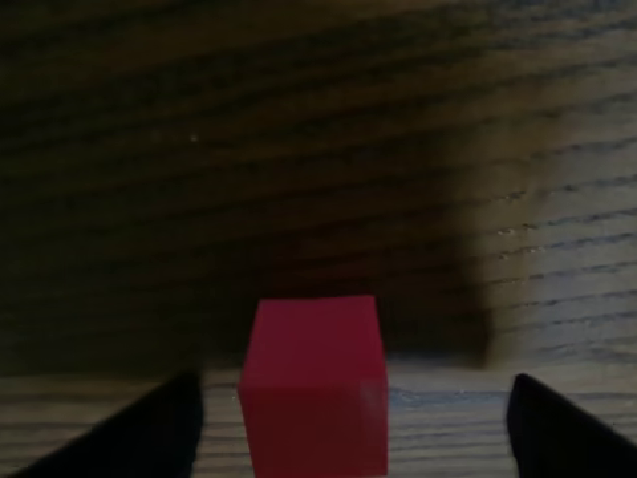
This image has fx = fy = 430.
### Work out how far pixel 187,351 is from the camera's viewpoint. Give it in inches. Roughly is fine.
It's about 4 inches away.

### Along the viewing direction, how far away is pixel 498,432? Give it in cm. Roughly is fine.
11 centimetres from the camera.

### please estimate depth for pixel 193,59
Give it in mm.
Around 75 millimetres.

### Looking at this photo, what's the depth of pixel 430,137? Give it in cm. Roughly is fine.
Roughly 8 centimetres.

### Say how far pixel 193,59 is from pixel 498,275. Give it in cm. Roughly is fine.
The distance is about 7 centimetres.

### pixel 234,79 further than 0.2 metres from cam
no

